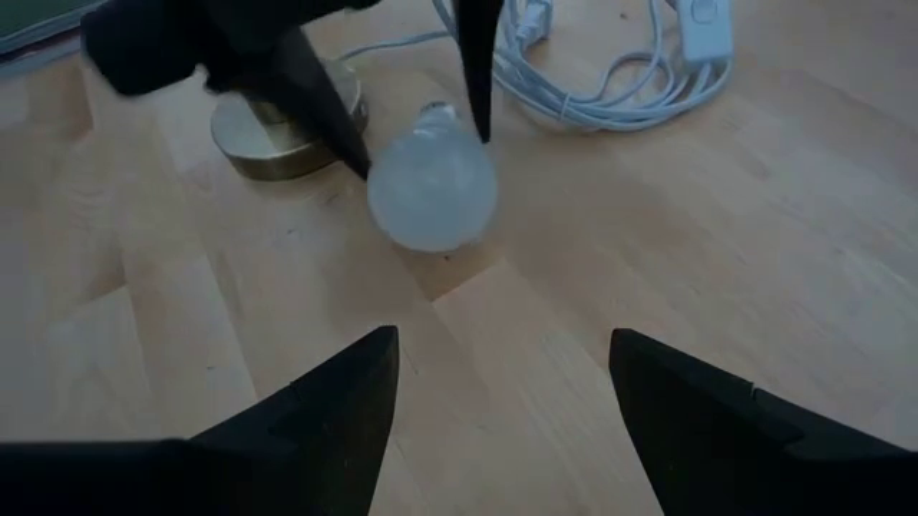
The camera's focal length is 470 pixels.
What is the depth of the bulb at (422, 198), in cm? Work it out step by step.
True size: about 6.0 cm
Edges: (386, 234), (480, 144)
Size in pixels = sqrt((480 - 386)^2 + (234 - 144)^2) = 130 px
Depth = focal length * true size / size in pixels = 470 * 6.0 / 130 = 21.7 cm
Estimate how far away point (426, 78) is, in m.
0.315
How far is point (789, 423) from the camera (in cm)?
6.2
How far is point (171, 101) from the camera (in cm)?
33.8
